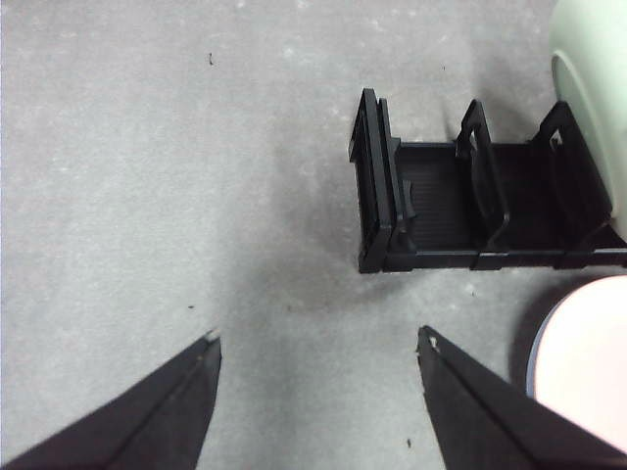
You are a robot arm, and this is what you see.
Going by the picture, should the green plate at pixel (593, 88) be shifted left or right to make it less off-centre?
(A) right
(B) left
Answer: B
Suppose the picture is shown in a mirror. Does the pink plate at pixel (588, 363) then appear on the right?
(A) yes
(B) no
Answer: B
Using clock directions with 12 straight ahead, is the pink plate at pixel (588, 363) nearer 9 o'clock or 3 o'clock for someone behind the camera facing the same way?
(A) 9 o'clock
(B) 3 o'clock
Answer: B
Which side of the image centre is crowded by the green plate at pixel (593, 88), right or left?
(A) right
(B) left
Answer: A
